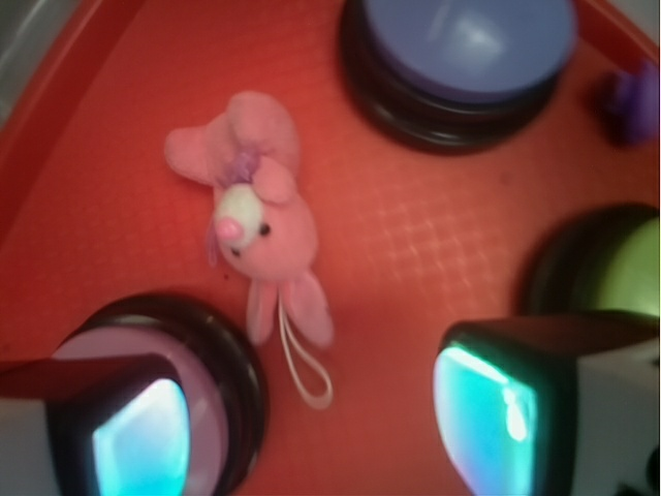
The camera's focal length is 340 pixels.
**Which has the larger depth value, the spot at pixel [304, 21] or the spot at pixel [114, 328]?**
the spot at pixel [304, 21]

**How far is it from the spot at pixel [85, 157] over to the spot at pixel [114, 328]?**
8.0cm

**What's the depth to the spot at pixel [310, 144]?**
13.3cm

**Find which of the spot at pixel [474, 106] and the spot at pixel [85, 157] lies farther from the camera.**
the spot at pixel [85, 157]

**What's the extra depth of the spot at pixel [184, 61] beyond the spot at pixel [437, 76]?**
3.5cm

